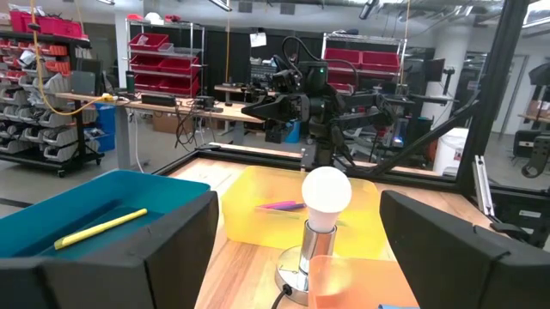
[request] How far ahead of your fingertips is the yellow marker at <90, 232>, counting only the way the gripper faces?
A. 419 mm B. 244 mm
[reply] B
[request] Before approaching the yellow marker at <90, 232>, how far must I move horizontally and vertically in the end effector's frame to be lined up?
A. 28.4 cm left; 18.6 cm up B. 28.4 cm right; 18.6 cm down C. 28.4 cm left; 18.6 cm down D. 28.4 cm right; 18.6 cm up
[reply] C
